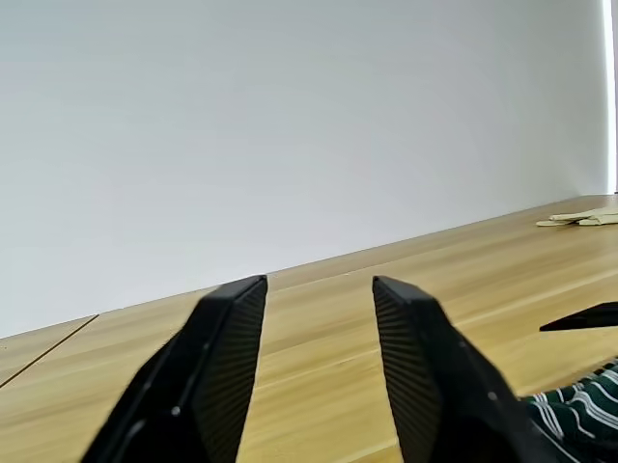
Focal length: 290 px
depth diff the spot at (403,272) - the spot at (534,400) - 0.324 m
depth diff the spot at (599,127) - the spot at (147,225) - 0.180 m
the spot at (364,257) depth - 0.679 m
